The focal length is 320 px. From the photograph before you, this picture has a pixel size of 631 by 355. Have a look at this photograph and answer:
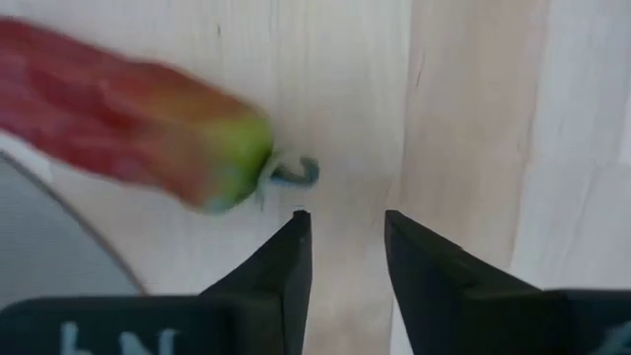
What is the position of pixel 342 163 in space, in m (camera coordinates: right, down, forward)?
(0.011, -0.005, 0.123)

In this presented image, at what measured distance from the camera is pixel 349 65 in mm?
117

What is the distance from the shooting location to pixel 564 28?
11.2 cm

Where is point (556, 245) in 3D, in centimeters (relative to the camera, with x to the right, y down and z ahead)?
(9.6, 2.8, 12.5)

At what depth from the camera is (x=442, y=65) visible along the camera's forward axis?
4.56 inches

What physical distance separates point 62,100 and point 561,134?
6.93 inches

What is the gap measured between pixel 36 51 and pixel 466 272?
146mm

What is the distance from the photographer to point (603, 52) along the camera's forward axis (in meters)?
0.113

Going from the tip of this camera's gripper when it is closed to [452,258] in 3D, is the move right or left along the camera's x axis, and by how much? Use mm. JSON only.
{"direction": "right", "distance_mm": 20}

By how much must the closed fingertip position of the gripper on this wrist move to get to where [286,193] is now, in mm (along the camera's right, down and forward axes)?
(-22, -11, 17)

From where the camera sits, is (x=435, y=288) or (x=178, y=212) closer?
(x=435, y=288)

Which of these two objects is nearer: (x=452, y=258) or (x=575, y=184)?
(x=452, y=258)

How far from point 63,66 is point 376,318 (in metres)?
0.148

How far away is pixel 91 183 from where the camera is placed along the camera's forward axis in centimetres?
12.8

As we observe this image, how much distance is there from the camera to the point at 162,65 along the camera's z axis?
116 mm

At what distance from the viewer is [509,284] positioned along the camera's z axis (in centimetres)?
6.0

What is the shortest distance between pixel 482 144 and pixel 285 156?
75 mm

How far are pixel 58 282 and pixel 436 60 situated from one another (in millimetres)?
176

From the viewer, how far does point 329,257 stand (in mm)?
129

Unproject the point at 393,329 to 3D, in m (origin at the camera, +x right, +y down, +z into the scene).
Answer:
(0.033, 0.065, 0.133)

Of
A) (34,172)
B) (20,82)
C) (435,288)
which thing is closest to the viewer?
(435,288)

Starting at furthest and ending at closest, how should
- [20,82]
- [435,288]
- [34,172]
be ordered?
[34,172]
[20,82]
[435,288]

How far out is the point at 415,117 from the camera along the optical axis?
119 mm

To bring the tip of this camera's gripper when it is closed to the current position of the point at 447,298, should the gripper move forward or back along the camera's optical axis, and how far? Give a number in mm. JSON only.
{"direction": "back", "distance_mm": 46}

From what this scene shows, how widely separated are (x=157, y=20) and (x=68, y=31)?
1.35 inches

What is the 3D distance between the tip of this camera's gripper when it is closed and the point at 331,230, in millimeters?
19

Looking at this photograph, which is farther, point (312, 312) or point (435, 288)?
point (312, 312)
